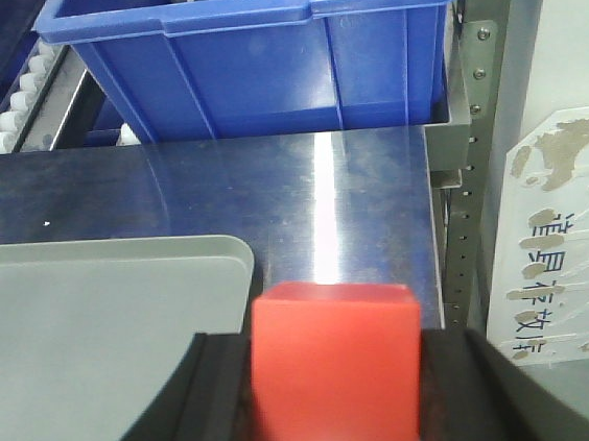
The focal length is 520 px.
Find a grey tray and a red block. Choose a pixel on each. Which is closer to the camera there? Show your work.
Grey tray: at (100, 317), depth ≈ 39.3 cm
Red block: at (335, 348), depth ≈ 10.2 cm
Compare the depths: 10.2 < 39.3
Closer: red block
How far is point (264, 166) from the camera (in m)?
0.488
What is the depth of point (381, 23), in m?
0.420
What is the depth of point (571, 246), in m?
0.908
